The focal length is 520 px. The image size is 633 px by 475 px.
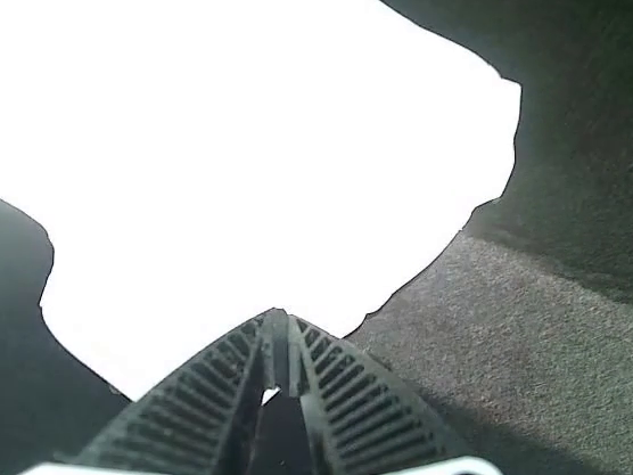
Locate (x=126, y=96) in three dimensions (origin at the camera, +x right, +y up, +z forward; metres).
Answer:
(-0.077, 0.058, 0.211)

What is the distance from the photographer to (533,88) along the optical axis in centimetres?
22.9

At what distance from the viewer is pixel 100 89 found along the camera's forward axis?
213 mm

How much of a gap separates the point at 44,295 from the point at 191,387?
0.175 m

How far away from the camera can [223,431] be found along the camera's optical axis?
9.1 centimetres

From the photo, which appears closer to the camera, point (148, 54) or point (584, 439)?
point (148, 54)

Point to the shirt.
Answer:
(231,148)

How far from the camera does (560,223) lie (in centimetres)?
24.5

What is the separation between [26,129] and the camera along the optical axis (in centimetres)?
22.4

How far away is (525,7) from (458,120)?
0.053m

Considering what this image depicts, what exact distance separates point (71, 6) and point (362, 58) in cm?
12.1

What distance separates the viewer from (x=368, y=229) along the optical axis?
0.746 feet

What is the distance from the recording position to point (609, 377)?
0.870 ft

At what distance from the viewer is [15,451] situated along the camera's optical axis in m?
0.270

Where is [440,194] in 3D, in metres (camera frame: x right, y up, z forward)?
(0.055, 0.019, 0.230)

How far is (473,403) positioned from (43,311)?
0.718 feet
